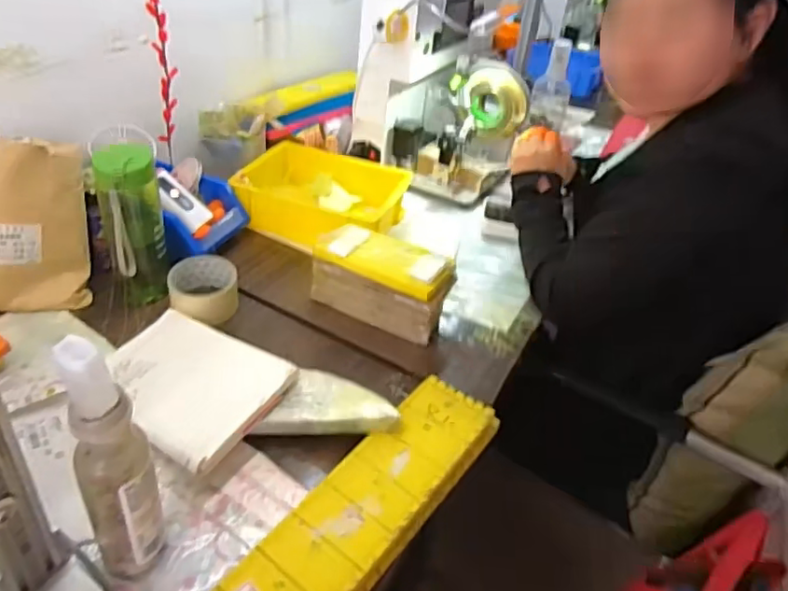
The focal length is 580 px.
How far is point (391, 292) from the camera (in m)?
0.697
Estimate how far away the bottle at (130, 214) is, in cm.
69.8
